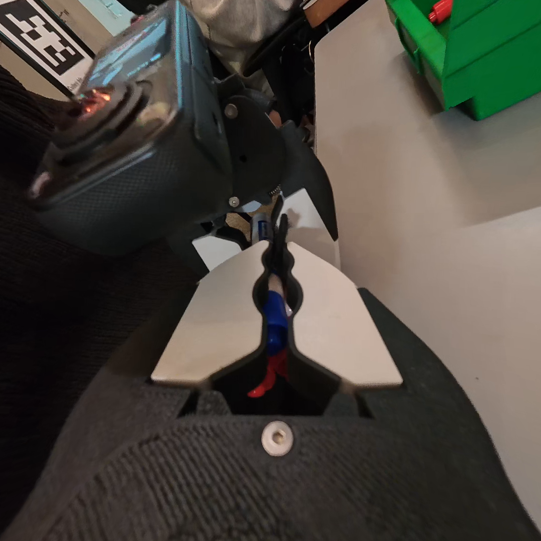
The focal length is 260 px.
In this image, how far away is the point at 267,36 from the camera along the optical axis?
680 mm

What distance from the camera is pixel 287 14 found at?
63.5 centimetres

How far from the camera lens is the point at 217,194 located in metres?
0.06

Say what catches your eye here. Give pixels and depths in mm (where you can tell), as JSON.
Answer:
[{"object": "green bin", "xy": [505, 32], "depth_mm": 135}, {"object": "blue marker", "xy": [275, 316], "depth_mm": 104}, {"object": "red marker", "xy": [268, 381]}]

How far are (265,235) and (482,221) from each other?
0.14 meters

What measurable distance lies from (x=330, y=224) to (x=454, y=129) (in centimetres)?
14.8

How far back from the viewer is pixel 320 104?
34.7 centimetres

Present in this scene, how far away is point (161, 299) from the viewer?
0.24 m

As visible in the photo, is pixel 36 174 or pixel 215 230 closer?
pixel 36 174

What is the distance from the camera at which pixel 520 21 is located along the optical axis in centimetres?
13.1

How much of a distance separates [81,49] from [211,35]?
39.9 cm

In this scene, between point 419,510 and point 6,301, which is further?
point 6,301

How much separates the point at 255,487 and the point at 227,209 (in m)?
0.12

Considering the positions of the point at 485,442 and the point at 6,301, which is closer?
the point at 485,442

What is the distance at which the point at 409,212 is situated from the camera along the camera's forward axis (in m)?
0.19

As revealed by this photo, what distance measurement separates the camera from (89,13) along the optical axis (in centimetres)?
278.7

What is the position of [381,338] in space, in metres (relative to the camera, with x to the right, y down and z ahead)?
(0.033, 0.020, 0.077)

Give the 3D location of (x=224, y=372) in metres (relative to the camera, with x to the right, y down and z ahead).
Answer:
(-0.011, 0.026, 0.068)
